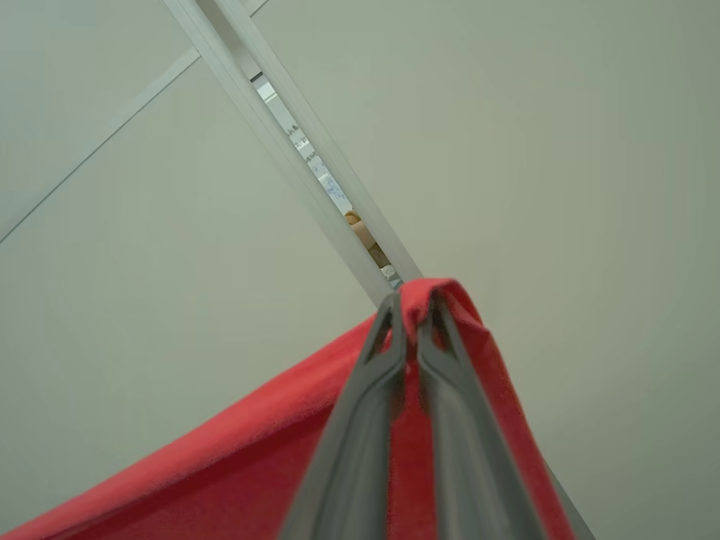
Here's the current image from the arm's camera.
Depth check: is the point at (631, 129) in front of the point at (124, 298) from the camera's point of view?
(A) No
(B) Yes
B
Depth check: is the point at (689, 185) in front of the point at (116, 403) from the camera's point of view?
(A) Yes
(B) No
A
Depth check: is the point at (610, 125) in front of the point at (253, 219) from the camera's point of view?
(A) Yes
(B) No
A
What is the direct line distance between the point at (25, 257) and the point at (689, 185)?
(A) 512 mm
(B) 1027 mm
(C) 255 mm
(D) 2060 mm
B
